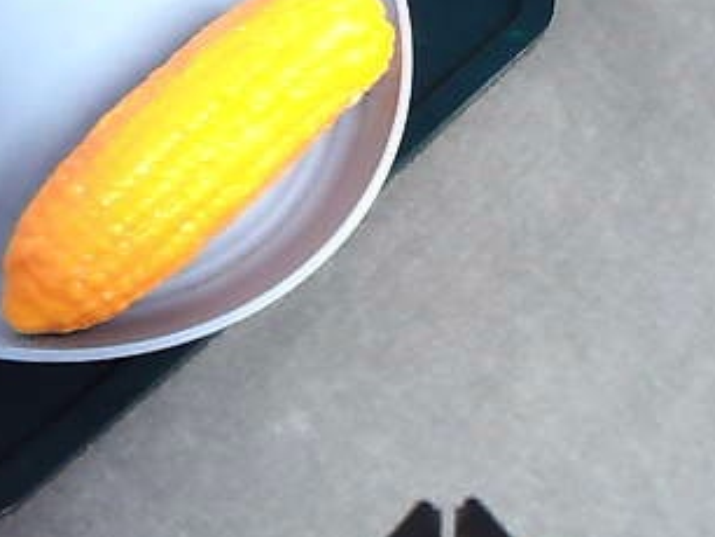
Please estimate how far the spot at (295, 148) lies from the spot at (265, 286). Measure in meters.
0.041 m
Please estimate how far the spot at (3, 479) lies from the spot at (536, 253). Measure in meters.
0.177 m
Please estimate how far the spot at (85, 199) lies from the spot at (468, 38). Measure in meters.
0.152 m
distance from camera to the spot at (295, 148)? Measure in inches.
12.1 in
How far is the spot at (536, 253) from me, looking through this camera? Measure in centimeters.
35.5 cm
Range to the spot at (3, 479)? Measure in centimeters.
29.4 cm
